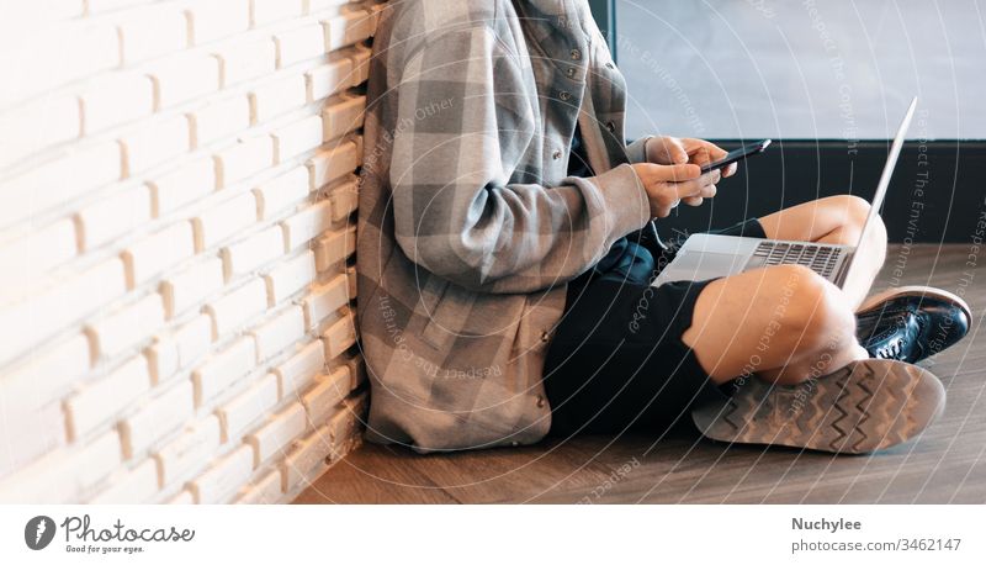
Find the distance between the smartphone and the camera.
2.29 meters

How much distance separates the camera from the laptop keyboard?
2.45 meters

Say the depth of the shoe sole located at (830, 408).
2.24 meters

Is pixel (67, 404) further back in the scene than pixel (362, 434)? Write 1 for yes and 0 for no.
0

